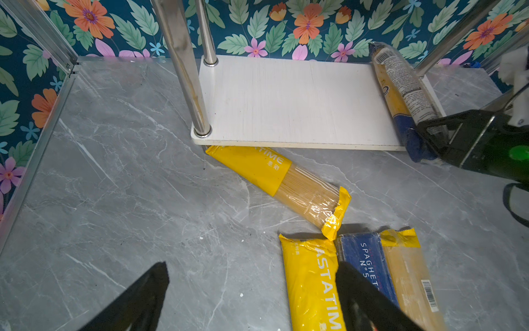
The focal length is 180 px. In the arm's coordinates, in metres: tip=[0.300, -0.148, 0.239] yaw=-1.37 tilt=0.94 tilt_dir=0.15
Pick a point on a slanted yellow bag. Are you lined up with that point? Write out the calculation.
Slanted yellow bag: at (309, 256)
Going straight down, the gripper lands at: (240, 271)
Error right in the picture ≈ 0.106 m
Error up in the picture ≈ 0.018 m
Picture right, in the arm's axes = (cos(yaw), sin(yaw)) = (cos(-1.37), sin(-1.37)) = (0.199, -0.980)
Picture up, in the arm's axes = (-sin(yaw), cos(yaw)) = (0.980, 0.199)
Move = error right × picture right + error up × picture up = 0.106 × (0.199, -0.980) + 0.018 × (0.980, 0.199) = (0.039, -0.100) m
Goal = tip + move = (0.300, -0.148) + (0.039, -0.100) = (0.339, -0.248) m
Distance to move = √(0.039² + (-0.100)²) = 0.107 m
Lined up (within 0.02 m)? 0.107 ≥ 0.02, so no
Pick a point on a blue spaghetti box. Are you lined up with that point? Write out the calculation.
Blue spaghetti box: at (359, 247)
Going straight down, the gripper lands at: (240, 271)
Error right in the picture ≈ 0.185 m
Error up in the picture ≈ 0.030 m
Picture right, in the arm's axes = (cos(yaw), sin(yaw)) = (cos(-1.37), sin(-1.37)) = (0.199, -0.980)
Picture up, in the arm's axes = (-sin(yaw), cos(yaw)) = (0.980, 0.199)
Move = error right × picture right + error up × picture up = 0.185 × (0.199, -0.980) + 0.030 × (0.980, 0.199) = (0.066, -0.175) m
Goal = tip + move = (0.300, -0.148) + (0.066, -0.175) = (0.366, -0.323) m
Distance to move = √(0.066² + (-0.175)²) = 0.187 m
Lined up (within 0.02 m)? 0.187 ≥ 0.02, so no
